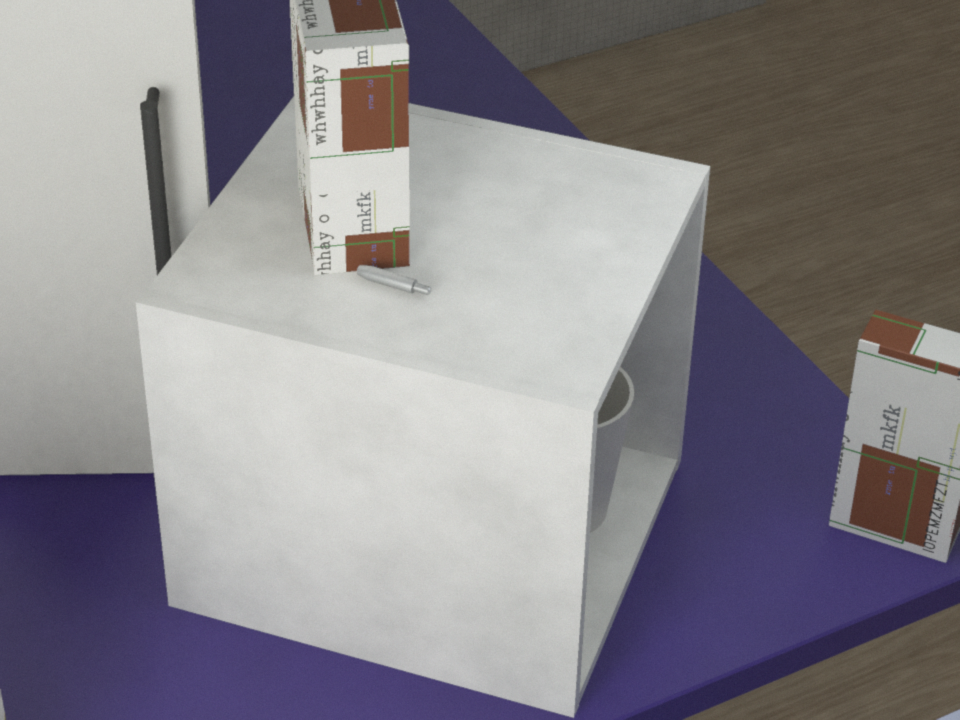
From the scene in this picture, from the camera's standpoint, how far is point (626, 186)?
1451mm

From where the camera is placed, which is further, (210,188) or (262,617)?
(210,188)

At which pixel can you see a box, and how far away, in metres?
(352, 132), 1.309 metres

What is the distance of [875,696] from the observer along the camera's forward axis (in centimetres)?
270.4

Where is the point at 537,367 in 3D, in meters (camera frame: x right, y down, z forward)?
(0.034, 0.004, 1.308)

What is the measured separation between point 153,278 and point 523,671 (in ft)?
1.203

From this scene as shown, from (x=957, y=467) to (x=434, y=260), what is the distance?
15.72 inches

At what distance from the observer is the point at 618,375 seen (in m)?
1.532

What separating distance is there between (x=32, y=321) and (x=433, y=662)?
36.5cm

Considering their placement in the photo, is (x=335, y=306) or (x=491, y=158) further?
(x=491, y=158)

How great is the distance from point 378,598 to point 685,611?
225mm

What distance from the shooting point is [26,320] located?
4.996 feet

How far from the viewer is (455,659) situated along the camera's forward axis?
4.768 ft

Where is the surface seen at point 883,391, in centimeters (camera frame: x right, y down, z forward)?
(27.4, 2.1, 149.6)

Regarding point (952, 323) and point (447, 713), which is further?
point (952, 323)

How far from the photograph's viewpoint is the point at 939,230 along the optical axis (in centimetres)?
344.4

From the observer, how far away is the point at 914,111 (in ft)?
12.140

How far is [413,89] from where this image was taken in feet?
6.636
